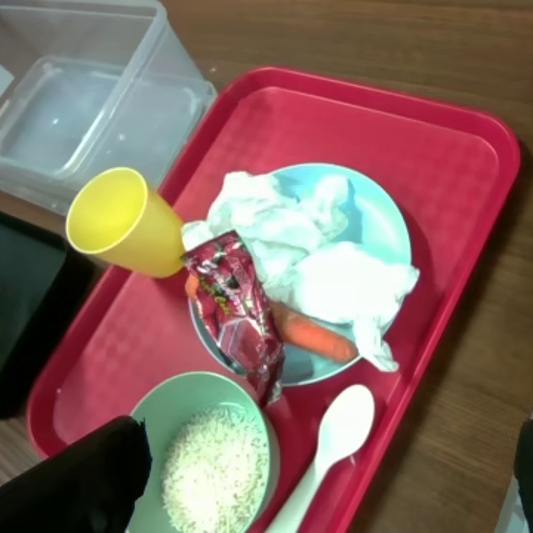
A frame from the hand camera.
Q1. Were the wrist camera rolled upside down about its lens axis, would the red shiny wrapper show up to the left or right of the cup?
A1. Left.

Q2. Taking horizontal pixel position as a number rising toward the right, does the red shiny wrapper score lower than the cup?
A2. No.

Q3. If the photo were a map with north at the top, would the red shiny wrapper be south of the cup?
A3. Yes.

